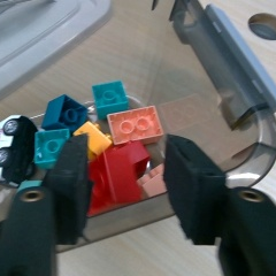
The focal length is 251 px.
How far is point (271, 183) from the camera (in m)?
0.240
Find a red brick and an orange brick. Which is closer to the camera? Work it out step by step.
Red brick: pixel (121, 172), depth ≈ 20.7 cm
Orange brick: pixel (136, 124), depth ≈ 24.2 cm
Comparison: 20.7 < 24.2
Closer to the camera: red brick
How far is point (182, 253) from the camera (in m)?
0.217
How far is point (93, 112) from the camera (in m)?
0.271
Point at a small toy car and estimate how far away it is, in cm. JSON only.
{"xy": [4, 149], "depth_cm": 21.0}
